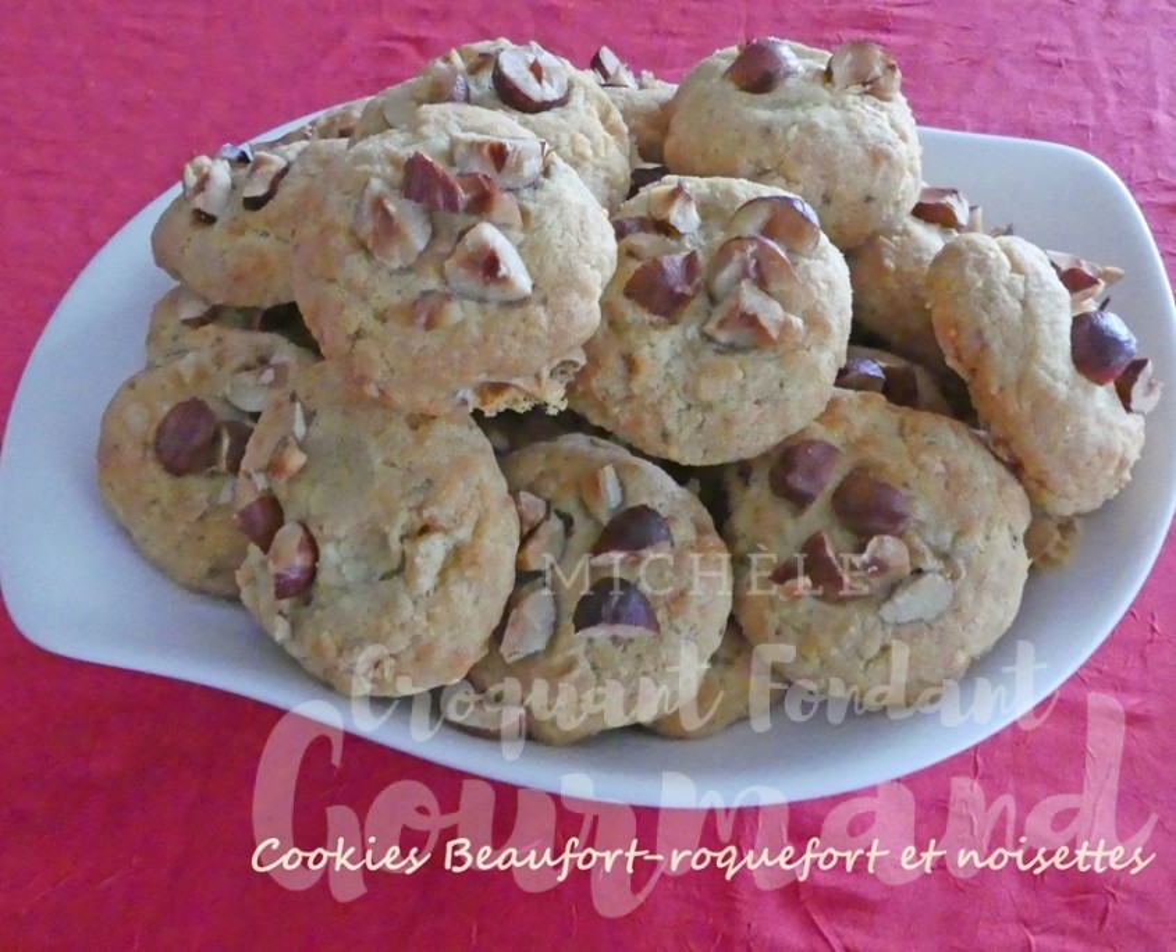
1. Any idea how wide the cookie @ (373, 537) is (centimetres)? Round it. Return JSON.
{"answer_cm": 5}
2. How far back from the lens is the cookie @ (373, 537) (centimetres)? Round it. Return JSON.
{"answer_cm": 26}
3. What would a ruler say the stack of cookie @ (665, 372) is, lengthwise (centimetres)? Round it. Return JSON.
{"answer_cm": 17}
